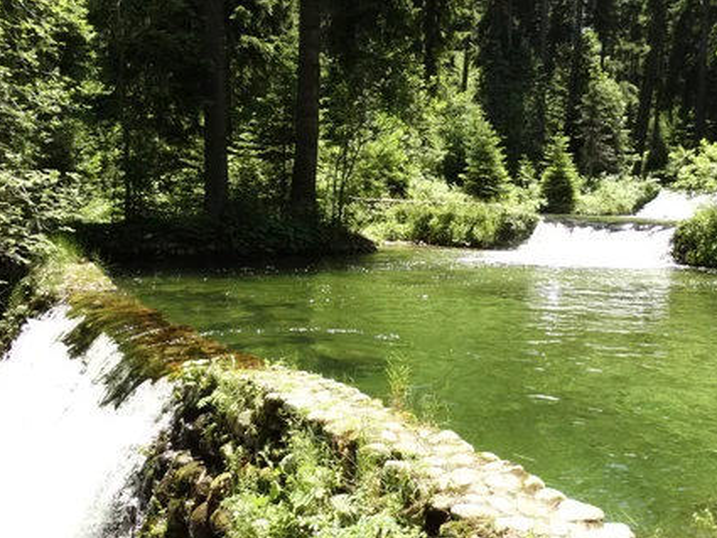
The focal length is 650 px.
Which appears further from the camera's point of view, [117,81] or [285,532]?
[117,81]

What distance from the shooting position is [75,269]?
30.6ft

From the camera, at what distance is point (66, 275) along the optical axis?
29.1 feet

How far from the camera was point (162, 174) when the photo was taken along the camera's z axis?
1505 centimetres

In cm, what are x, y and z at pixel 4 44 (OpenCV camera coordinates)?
(-345, -218, 619)

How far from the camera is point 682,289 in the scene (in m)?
10.8

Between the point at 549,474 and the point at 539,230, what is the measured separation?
48.5 ft

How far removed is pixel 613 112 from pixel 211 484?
109 feet

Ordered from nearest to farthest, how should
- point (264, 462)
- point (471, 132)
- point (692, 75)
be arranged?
1. point (264, 462)
2. point (471, 132)
3. point (692, 75)

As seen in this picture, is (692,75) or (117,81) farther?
(692,75)

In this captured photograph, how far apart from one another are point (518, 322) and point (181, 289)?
17.0ft

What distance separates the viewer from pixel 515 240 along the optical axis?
59.0 ft

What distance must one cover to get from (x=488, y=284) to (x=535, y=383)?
562cm

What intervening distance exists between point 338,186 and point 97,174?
6693mm

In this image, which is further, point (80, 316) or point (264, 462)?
point (80, 316)

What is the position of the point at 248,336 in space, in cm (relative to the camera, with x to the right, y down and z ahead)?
(-121, 74, 713)

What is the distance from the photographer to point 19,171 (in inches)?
281

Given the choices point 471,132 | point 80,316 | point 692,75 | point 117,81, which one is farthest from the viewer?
point 692,75

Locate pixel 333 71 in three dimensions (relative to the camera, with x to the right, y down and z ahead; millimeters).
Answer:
(-629, -4875, 15957)

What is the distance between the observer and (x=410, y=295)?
9.87 meters

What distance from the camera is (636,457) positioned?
419cm

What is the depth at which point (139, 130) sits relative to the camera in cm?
1434

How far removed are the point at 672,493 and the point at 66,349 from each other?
18.2 ft
